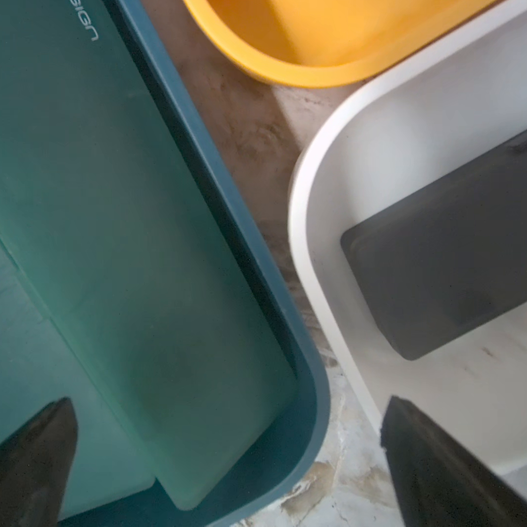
Looking at the gripper, you'd find the white plastic tub @ x=430, y=105 off to the right in this shot.
The dark teal plastic tub @ x=221, y=192 sits, compared with the white plastic tub @ x=430, y=105, to the left in the photo.
Pushing the white plastic tub @ x=430, y=105 to the dark teal plastic tub @ x=221, y=192 moves it, in depth from the camera, closer
The white plastic tub @ x=430, y=105 is the target; the vertical direction the dark teal plastic tub @ x=221, y=192 needs to travel in the image is up.
